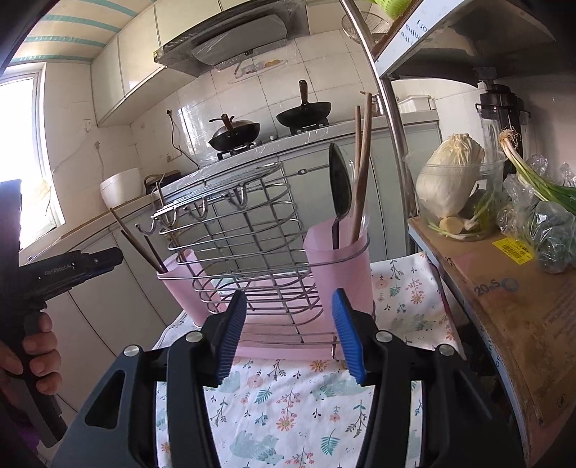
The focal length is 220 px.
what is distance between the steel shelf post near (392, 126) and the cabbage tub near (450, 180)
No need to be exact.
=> about 20 cm
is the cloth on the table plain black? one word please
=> no
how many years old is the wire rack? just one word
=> unknown
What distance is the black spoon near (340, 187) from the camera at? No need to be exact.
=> about 14 cm
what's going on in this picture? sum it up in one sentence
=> it's a kitchen with a metal wire rack and pink utensil holders on a flowery tablecloth, two pans on a stove behind, a bowl with a cabbage on the right, and dark gripper fingers in front.
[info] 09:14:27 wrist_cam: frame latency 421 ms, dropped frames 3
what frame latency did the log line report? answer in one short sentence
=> the frame latency was 421 ms.
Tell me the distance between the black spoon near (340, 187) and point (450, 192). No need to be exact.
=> about 31 cm
